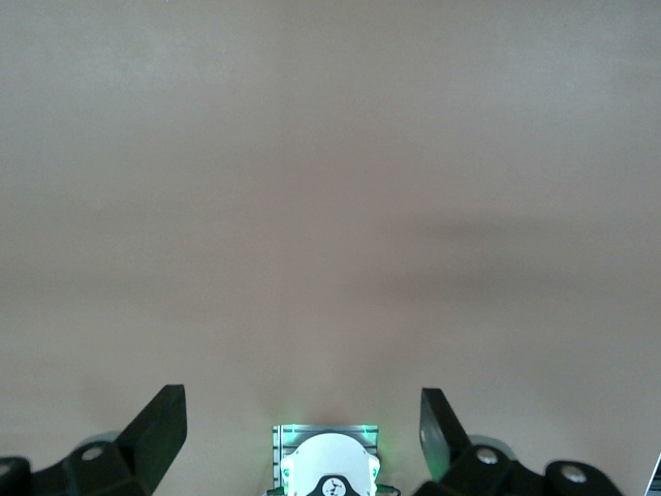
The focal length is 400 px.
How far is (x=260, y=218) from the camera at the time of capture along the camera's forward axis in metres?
0.61

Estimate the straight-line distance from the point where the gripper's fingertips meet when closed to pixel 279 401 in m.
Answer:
0.59

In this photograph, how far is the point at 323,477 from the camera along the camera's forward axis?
0.66 meters

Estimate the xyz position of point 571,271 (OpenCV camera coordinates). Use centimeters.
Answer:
(39.6, 3.6, 65.9)

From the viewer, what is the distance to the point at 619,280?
668 mm

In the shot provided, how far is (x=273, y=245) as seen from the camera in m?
0.62

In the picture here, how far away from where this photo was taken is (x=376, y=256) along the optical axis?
0.64 metres

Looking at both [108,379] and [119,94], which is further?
[108,379]

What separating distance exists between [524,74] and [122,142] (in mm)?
580

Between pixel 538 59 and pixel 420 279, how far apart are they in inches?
14.21

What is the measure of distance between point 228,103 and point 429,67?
11.20 inches

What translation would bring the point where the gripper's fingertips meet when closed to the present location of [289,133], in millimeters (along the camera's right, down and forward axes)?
(-52, -226, 410)

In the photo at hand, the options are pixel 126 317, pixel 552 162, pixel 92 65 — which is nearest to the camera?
pixel 92 65

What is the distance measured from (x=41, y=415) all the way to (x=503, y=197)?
870 millimetres

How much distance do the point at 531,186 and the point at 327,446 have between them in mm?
557

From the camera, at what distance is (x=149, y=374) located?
27.00 inches

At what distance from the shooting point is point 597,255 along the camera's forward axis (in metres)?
0.65

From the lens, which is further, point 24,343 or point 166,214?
point 24,343

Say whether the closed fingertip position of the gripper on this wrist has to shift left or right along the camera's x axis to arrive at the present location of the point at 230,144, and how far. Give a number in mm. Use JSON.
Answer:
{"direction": "left", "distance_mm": 136}

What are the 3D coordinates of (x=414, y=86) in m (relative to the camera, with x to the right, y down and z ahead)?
(0.115, -0.230, 0.561)

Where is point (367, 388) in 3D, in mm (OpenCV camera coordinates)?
(61, 247, 712)

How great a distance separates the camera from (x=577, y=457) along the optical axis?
0.78 m

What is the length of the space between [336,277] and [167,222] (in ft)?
0.90

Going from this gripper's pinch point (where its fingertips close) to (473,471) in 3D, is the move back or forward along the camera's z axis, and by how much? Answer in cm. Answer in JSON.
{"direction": "back", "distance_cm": 6.5}

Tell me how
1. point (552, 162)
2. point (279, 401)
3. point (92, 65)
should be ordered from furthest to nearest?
point (279, 401)
point (552, 162)
point (92, 65)

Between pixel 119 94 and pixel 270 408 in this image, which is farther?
pixel 270 408

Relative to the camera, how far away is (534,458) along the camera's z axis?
0.78 m
